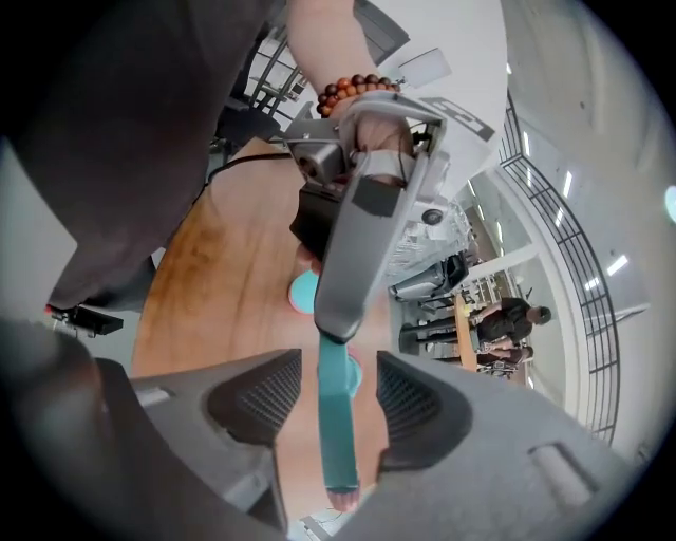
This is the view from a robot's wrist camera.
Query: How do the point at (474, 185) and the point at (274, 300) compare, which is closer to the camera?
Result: point at (274, 300)
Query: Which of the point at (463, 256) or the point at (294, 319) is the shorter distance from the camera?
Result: point at (294, 319)
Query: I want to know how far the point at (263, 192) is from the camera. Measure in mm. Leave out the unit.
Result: 343
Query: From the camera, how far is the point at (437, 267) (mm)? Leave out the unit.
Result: 1372
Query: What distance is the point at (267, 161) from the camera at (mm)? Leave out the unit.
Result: 380
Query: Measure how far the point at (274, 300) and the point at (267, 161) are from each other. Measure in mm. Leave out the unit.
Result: 389
